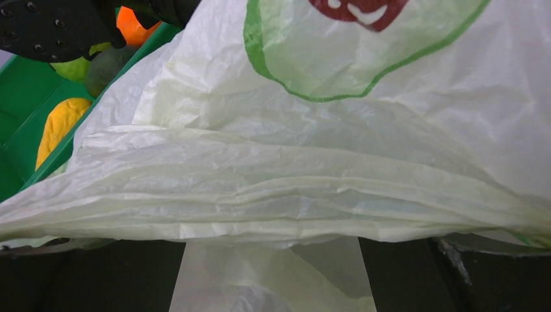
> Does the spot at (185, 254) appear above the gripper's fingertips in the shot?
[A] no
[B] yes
[A]
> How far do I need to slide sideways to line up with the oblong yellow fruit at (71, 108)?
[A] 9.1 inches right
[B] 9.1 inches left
[B]
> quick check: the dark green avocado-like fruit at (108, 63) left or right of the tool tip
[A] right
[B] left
[B]
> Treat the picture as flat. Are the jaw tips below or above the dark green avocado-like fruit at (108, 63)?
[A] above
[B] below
[B]
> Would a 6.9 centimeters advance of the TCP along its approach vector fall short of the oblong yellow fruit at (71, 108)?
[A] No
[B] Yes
[B]
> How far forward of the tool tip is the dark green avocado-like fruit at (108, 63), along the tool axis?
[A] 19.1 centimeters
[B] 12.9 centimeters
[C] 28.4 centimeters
[A]
